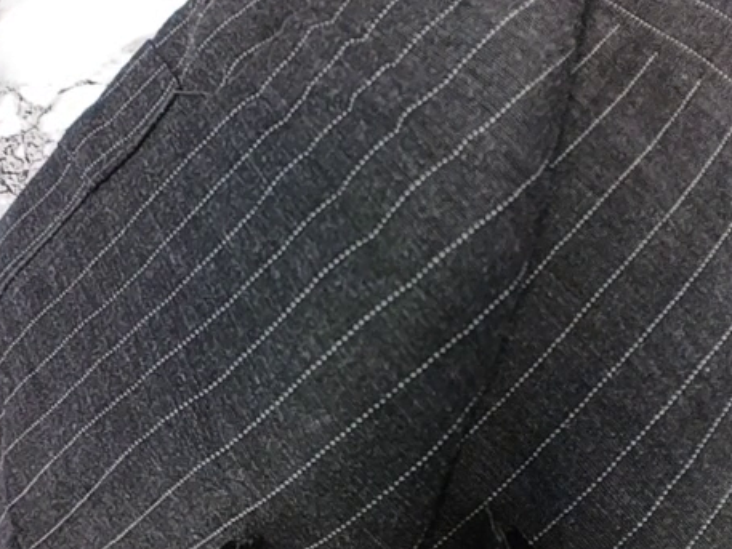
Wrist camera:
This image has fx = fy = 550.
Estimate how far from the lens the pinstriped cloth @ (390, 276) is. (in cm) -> 9.8 centimeters
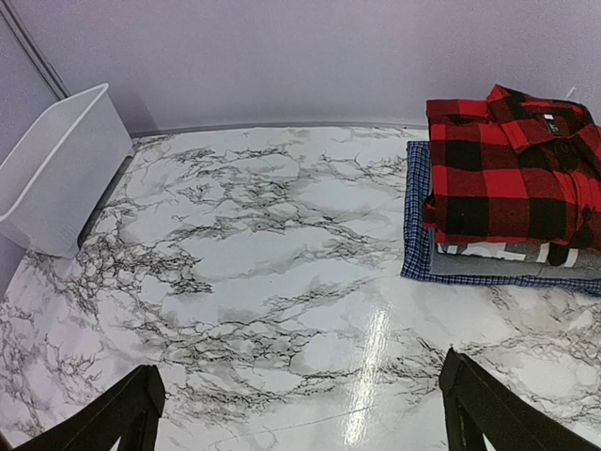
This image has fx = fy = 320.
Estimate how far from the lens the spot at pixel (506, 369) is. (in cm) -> 25.9 centimeters
